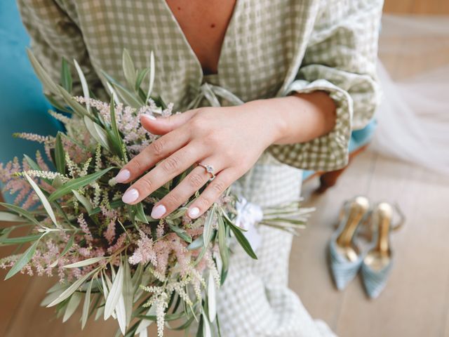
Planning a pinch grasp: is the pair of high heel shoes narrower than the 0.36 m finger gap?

Yes.

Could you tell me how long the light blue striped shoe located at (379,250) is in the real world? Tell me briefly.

It's 0.23 m long.

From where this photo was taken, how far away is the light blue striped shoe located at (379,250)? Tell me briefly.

Around 1.69 m.

